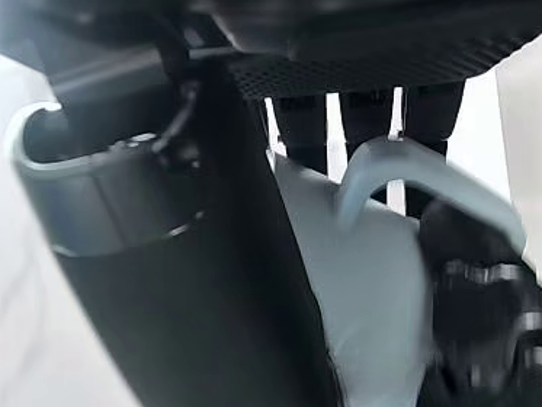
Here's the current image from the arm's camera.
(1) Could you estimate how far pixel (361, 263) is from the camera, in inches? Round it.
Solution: Around 4 in.
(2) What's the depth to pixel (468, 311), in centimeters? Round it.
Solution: Maybe 9 cm.
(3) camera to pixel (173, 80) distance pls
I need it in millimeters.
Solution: The camera is 56 mm from pixel (173, 80).
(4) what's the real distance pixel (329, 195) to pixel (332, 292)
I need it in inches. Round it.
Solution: Roughly 1 in in a straight line.
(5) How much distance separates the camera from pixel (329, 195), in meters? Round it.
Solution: Roughly 0.10 m from the viewpoint.
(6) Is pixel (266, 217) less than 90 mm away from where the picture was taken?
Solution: yes
